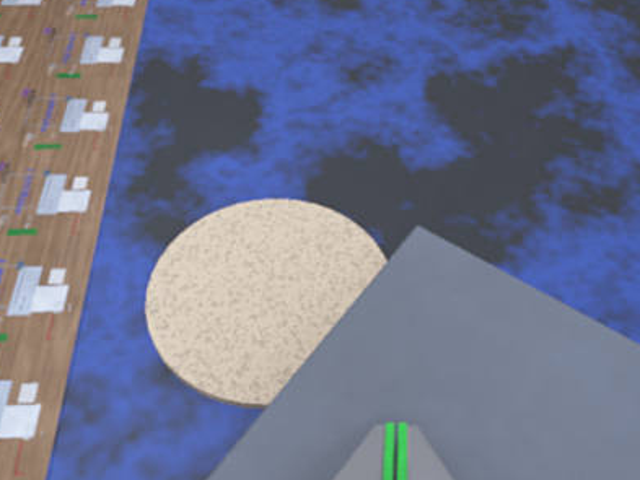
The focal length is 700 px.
Q1. Say how far the coaster at (254, 295) is from point (311, 236). Answer in m. Just the number.
A1. 0.035

Q2. In terms of distance from the camera, by what margin does point (609, 98) exceed point (561, 358) (m)? Just the number.
A2. 0.175

Q3. What's the depth of the coaster at (254, 295) in this frame (m)? Just the number.
A3. 0.263

Q4. How much distance separates the camera from point (21, 358) (m)? Just the number.
A4. 1.093

Q5. Give me the range from the camera to point (21, 184). Answer in m. Just the number.
A5. 1.314

